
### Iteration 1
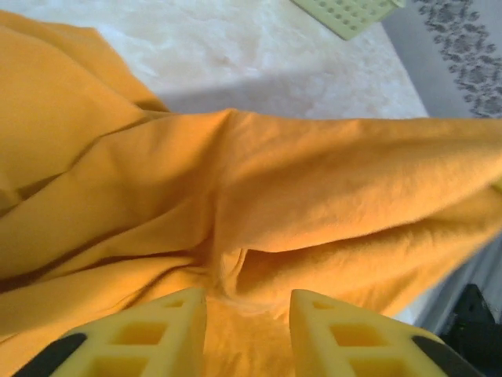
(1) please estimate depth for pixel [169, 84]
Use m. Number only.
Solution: 0.271

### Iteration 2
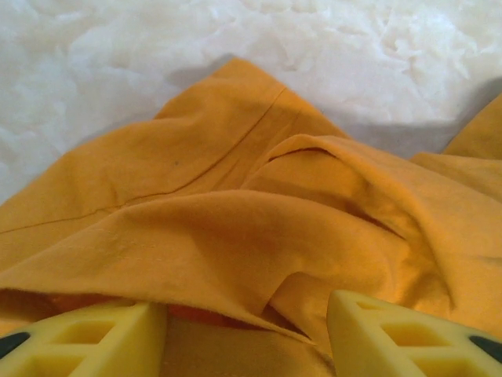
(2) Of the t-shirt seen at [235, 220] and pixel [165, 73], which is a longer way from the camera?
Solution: pixel [165, 73]
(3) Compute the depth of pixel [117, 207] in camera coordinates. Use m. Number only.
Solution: 0.145
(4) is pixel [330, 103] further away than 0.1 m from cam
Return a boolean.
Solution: true

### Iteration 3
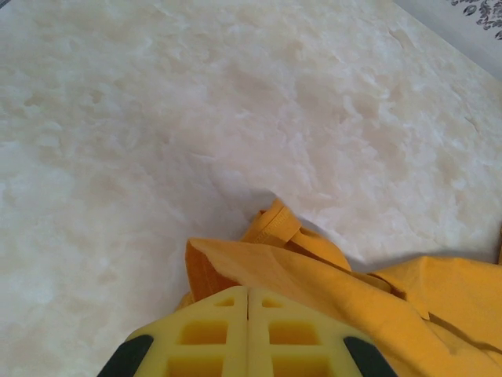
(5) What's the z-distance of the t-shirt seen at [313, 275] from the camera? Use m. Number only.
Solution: 0.242
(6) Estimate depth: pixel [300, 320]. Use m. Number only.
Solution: 0.072
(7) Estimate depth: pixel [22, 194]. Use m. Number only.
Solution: 0.233
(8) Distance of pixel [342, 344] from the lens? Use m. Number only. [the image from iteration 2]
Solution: 0.081
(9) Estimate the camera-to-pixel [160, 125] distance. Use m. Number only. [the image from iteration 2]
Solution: 0.162
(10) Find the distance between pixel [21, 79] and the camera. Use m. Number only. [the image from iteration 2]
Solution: 0.171
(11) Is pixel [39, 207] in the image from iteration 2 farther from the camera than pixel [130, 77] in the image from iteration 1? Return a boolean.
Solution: false
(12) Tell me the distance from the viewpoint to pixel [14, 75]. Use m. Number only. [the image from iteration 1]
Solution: 0.160
